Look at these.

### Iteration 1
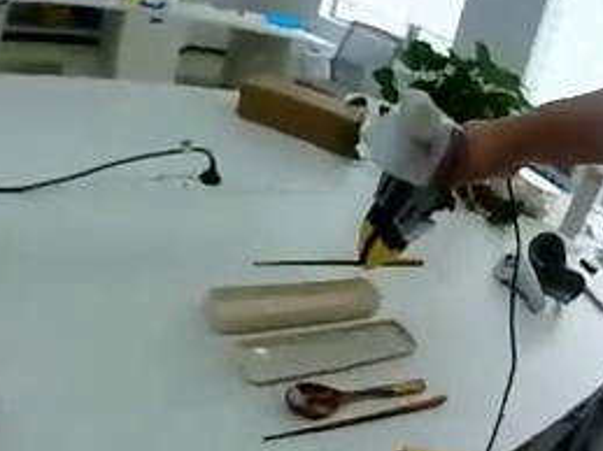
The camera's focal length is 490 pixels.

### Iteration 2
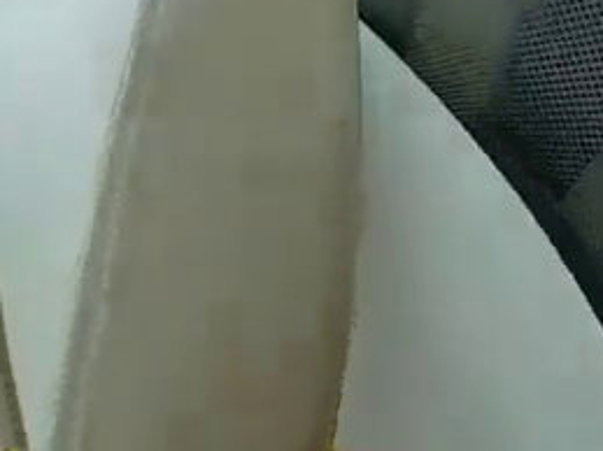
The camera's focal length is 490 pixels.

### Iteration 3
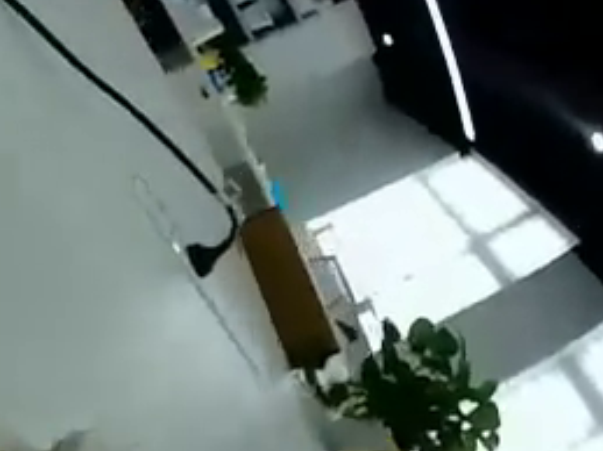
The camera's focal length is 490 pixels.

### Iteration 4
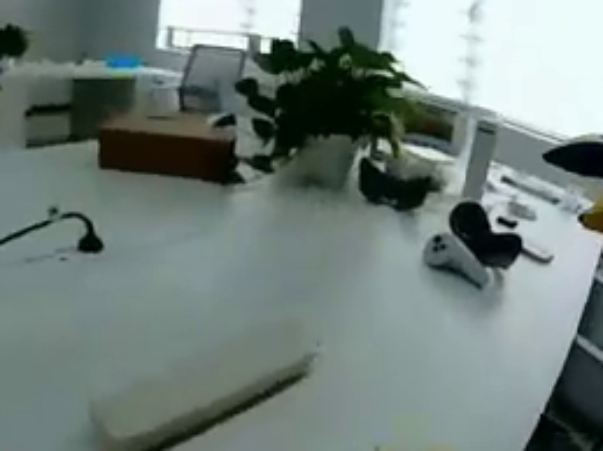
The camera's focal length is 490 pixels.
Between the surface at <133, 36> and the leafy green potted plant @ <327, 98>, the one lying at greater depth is the surface at <133, 36>.
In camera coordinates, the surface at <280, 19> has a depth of 139.7 inches.
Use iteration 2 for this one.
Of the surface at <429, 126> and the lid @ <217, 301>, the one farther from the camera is the surface at <429, 126>.
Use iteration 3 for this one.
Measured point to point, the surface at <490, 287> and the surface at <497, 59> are 72.3 inches apart.
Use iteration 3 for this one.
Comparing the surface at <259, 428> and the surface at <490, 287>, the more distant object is the surface at <490, 287>.
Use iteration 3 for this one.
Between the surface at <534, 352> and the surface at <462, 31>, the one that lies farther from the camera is the surface at <462, 31>.
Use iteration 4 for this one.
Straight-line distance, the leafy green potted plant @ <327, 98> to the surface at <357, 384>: 29.9 inches.
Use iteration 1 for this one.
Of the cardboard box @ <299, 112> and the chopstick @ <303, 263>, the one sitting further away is the cardboard box.
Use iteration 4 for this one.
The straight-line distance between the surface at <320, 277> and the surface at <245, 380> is 11.6 inches.
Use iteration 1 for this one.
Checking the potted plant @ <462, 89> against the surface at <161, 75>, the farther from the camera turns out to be the surface at <161, 75>.
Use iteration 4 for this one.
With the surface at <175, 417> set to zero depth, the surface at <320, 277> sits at 13.4 inches.
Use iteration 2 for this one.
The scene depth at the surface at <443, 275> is 7.8 inches.
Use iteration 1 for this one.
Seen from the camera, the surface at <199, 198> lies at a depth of 30.1 inches.
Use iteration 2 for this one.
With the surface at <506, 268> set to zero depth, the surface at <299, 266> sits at -4.0 inches.
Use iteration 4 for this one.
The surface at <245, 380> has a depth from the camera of 18.0 inches.
